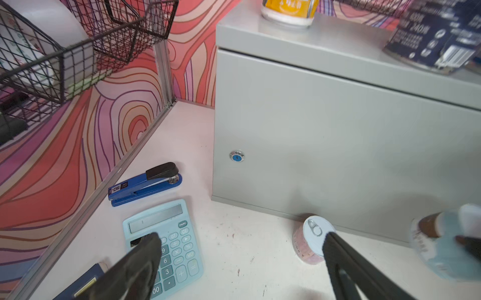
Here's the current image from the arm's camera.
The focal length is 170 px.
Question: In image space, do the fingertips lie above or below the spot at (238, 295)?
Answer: above

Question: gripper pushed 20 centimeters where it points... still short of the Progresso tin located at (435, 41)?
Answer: no

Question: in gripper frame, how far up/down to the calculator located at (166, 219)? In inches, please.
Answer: 7.5 inches down

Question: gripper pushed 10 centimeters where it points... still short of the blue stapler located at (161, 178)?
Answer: yes

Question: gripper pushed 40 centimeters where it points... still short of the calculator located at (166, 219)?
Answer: no

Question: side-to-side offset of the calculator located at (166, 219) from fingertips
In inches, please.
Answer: 6.0 inches to the left

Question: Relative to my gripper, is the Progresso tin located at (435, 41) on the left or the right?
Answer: right

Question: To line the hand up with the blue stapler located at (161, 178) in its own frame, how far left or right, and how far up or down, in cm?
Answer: 18.4 centimeters to the left / 14.7 centimeters down

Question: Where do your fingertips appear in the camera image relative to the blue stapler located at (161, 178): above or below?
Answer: below

